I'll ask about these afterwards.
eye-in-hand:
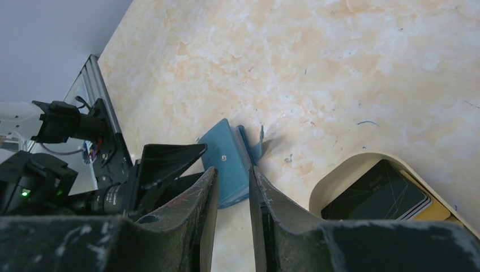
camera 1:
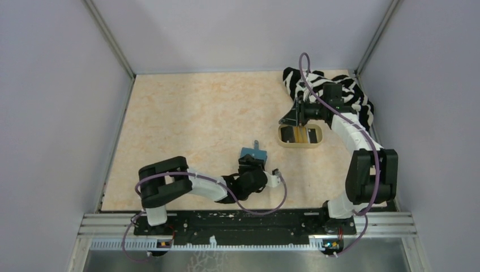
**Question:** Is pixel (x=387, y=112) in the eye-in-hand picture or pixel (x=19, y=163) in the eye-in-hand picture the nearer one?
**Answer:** pixel (x=387, y=112) in the eye-in-hand picture

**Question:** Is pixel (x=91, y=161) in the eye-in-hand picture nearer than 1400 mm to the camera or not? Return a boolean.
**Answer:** True

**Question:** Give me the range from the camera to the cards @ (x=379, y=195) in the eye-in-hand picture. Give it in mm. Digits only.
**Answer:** 221

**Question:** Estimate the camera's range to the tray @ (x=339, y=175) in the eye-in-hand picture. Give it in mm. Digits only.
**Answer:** 247

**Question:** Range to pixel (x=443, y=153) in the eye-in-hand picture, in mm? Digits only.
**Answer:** 223

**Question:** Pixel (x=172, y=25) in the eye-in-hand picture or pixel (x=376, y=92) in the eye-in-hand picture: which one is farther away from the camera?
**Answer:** pixel (x=172, y=25) in the eye-in-hand picture

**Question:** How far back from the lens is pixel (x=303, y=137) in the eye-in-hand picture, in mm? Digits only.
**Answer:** 305

